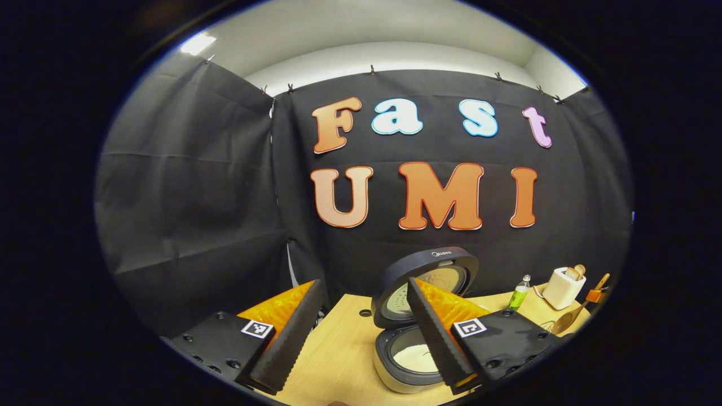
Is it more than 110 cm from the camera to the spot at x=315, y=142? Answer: No.
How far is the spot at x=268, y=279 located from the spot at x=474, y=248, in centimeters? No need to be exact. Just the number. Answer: 100
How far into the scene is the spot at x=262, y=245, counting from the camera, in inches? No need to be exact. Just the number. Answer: 30
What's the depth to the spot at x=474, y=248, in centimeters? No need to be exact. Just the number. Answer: 66
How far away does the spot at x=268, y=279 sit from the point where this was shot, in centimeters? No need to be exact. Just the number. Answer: 76
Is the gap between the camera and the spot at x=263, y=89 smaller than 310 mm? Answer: No.
